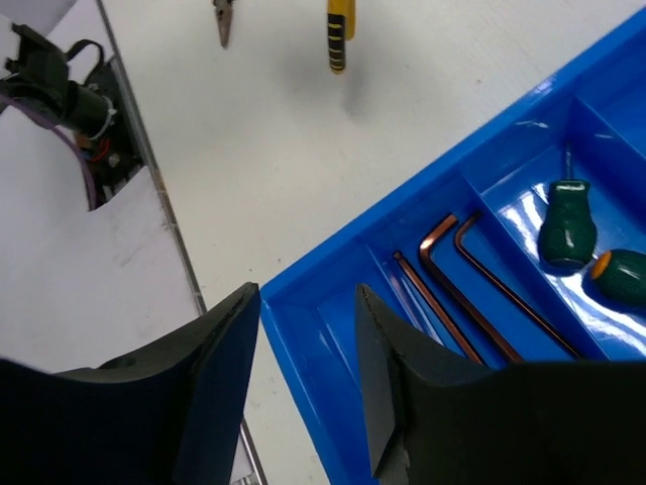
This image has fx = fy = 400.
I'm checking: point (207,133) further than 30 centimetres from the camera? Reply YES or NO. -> YES
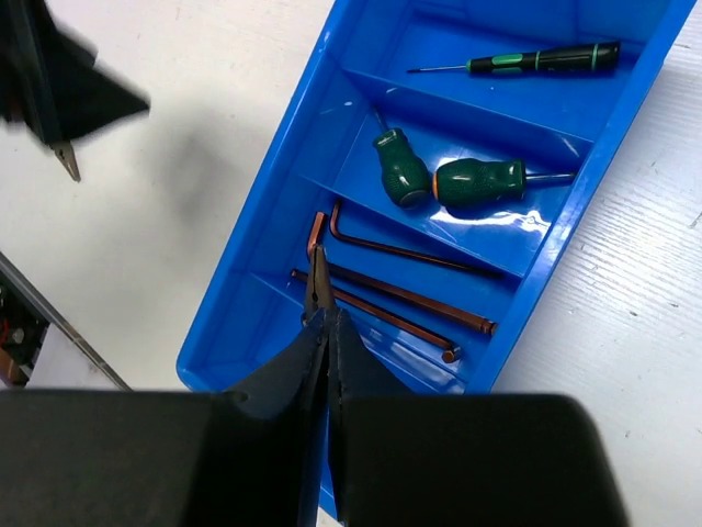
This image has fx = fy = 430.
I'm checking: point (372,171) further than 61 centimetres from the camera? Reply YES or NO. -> NO
